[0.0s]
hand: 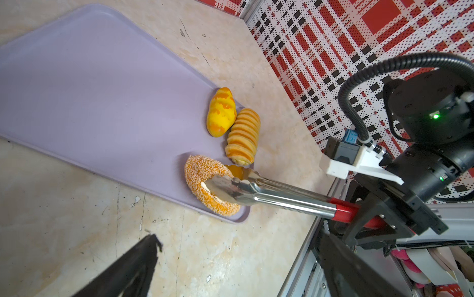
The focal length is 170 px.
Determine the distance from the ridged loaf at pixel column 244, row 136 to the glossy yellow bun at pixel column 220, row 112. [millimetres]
~65 millimetres
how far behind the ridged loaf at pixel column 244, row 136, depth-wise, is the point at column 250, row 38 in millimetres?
~323 millimetres
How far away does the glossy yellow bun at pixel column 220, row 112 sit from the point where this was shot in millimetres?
~343 millimetres
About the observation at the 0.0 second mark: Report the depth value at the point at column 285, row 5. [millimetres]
~655 millimetres
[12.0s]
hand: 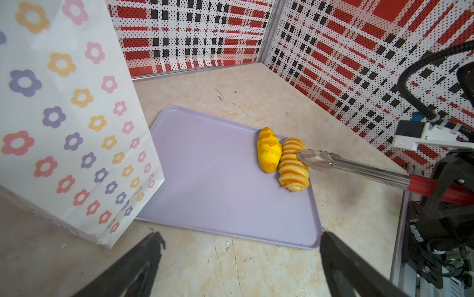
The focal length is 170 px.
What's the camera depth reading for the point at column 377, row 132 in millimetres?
~638 millimetres
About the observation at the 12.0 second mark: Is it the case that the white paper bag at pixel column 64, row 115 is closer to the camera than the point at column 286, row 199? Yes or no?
Yes
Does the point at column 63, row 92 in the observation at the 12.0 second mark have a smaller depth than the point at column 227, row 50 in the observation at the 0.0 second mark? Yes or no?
Yes
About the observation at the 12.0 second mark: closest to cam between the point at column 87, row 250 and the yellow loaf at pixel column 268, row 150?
The point at column 87, row 250
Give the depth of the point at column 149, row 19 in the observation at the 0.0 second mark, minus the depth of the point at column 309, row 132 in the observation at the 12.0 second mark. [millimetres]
-165 millimetres
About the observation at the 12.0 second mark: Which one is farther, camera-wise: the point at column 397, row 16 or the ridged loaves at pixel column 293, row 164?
The point at column 397, row 16
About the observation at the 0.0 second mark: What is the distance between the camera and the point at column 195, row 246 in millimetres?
~249 millimetres
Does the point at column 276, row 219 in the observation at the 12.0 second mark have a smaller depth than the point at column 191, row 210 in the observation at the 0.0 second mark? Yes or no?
No
